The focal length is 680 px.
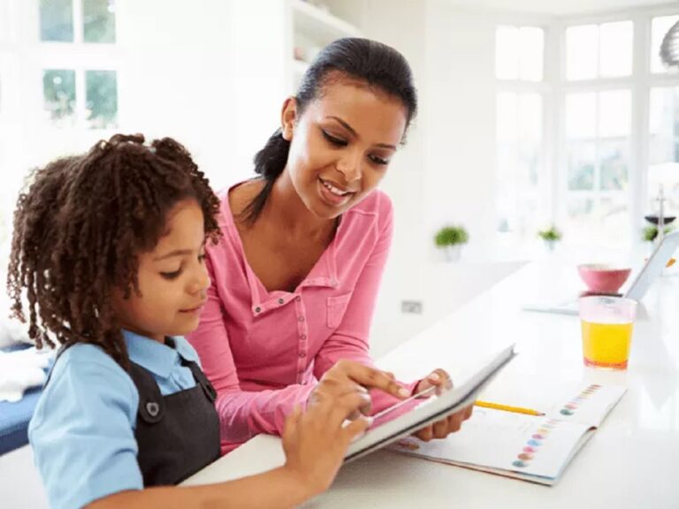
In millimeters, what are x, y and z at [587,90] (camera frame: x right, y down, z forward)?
(1950, -1289, 5375)

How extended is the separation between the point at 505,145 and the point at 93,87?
316 centimetres

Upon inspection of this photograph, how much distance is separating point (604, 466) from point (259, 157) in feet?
3.02

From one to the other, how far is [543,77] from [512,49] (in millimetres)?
350

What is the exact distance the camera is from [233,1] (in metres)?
3.70

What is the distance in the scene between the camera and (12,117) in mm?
3586

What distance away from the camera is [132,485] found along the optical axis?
648mm

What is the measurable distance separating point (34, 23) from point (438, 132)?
282 cm

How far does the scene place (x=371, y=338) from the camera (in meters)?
4.89

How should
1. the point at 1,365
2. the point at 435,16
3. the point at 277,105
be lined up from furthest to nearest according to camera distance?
the point at 435,16, the point at 277,105, the point at 1,365

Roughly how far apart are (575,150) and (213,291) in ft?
15.9

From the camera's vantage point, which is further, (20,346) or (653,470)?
(20,346)

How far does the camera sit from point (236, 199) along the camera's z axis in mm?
1369

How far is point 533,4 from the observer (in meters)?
5.04

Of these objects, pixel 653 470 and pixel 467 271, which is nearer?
pixel 653 470

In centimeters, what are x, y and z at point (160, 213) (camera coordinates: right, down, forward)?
(-20, -5, 78)

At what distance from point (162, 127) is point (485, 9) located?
2742 mm

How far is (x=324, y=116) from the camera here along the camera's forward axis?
1209 millimetres

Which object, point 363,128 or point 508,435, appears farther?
point 363,128

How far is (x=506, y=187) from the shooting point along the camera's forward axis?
550cm

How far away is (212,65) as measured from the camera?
3.74 meters

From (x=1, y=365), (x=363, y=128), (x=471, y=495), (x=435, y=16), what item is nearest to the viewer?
(x=471, y=495)

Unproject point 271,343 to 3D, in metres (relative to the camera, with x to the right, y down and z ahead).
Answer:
(-0.13, 0.17, 1.30)
